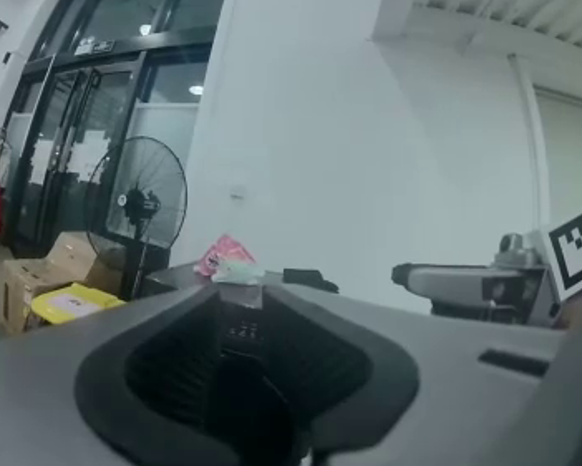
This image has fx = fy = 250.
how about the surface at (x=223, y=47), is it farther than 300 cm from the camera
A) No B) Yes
A
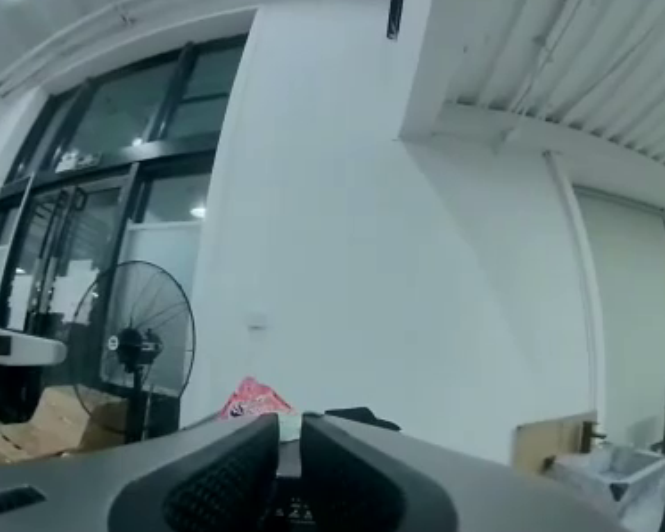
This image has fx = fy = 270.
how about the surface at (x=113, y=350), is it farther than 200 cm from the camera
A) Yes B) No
B
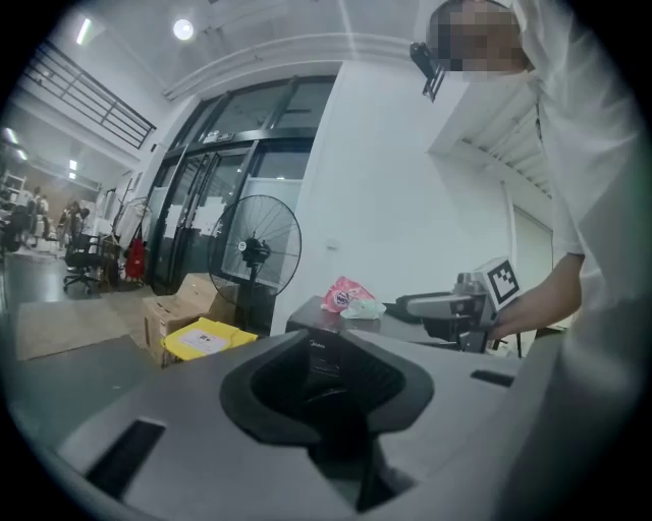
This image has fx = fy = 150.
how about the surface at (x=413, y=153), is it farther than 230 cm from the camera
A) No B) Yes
A
